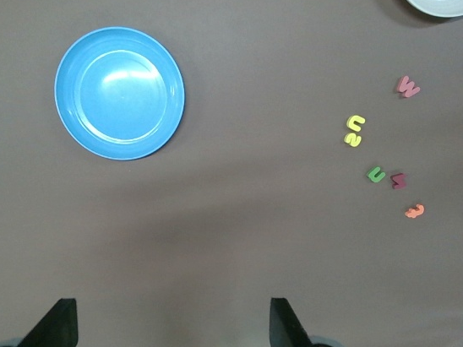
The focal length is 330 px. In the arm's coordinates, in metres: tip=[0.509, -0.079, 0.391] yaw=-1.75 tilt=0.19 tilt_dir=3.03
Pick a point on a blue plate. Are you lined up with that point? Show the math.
Blue plate: pixel (120, 91)
Going straight down, the gripper lands at: (185, 154)
Error right in the image: about -0.100 m
Error up in the image: about 0.104 m
Image right, in the arm's axes = (cos(yaw), sin(yaw)) = (cos(-1.75), sin(-1.75)) = (-0.178, -0.984)
Image up, in the arm's axes = (-sin(yaw), cos(yaw)) = (0.984, -0.178)
Move = error right * image right + error up * image up = -0.100 * (-0.178, -0.984) + 0.104 * (0.984, -0.178) = (0.120, 0.080) m
Goal = tip + move = (0.509, -0.079) + (0.120, 0.080) = (0.629, 0.001) m
Distance to move = sqrt(0.120^2 + 0.080^2) = 0.144 m
Lined up (within 0.02 m)? 0.144 >= 0.02, so no
